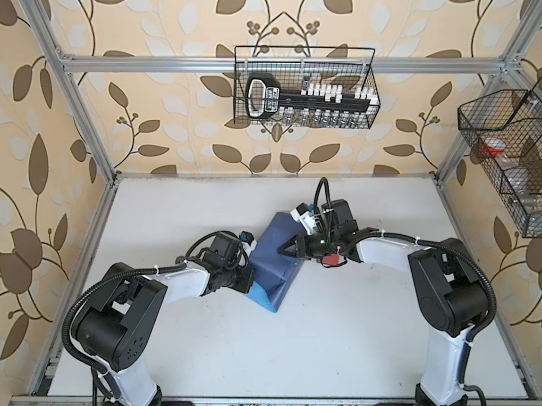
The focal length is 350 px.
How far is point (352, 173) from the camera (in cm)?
125.9
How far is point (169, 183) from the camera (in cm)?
122.2
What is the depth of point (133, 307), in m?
0.488
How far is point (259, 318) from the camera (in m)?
0.917
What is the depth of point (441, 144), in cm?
116.1
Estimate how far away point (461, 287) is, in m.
0.542
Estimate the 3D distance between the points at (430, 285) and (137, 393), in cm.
52.2
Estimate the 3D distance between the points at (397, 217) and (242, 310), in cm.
57.9
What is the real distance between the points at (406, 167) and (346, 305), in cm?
59.8
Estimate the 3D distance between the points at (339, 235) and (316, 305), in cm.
22.6
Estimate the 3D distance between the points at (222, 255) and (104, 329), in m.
0.320
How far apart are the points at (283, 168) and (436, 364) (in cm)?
79.3
